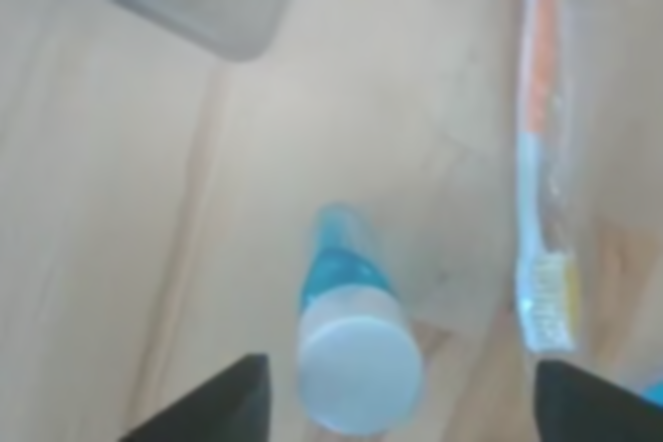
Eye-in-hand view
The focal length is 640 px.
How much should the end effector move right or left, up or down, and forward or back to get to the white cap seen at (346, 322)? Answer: 0.010 m to the left, 0.013 m up and 0.003 m back to reach the white cap seen at (346, 322).
